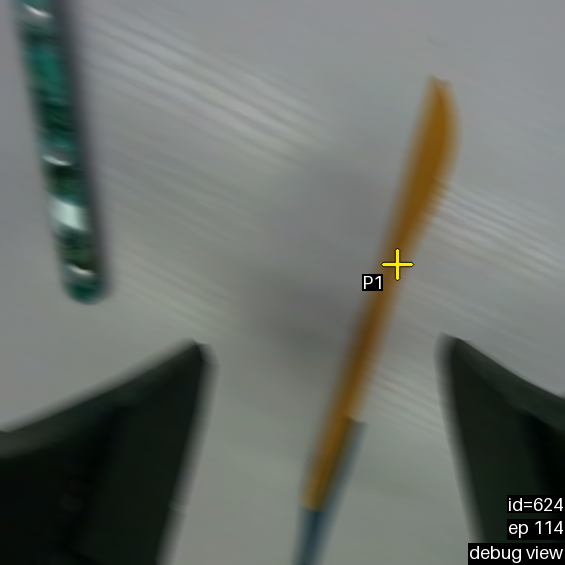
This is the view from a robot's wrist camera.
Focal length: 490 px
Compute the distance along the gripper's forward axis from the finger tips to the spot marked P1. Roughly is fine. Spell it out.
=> Six centimetres.
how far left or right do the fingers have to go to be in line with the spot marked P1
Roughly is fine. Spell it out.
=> Three centimetres right.
